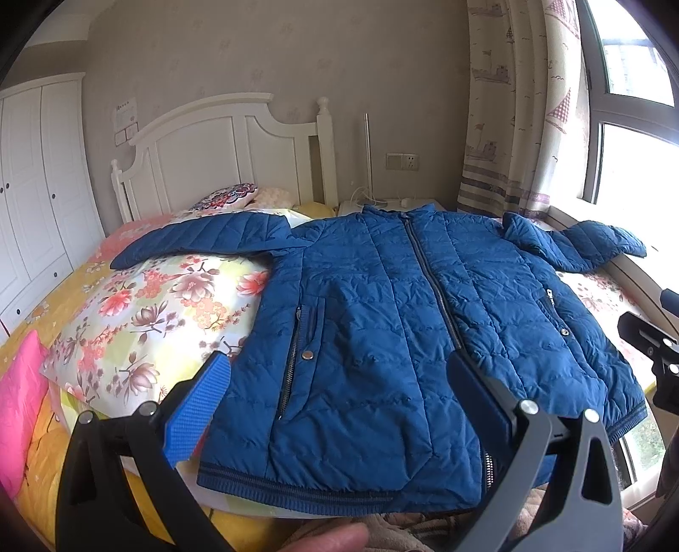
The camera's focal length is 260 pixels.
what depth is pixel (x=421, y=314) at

~0.339 m

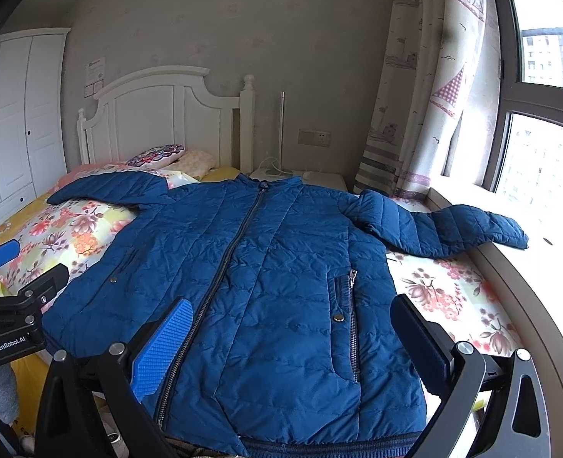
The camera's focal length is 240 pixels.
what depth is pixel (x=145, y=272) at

~0.336 m

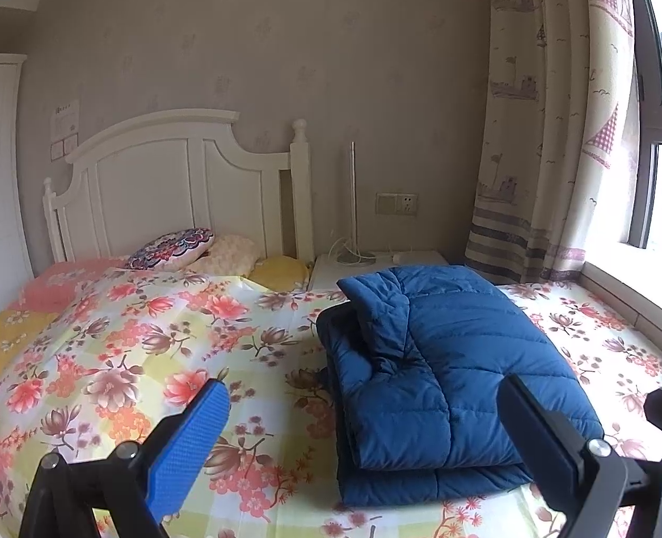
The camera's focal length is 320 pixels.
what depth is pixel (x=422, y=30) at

~1.066 m

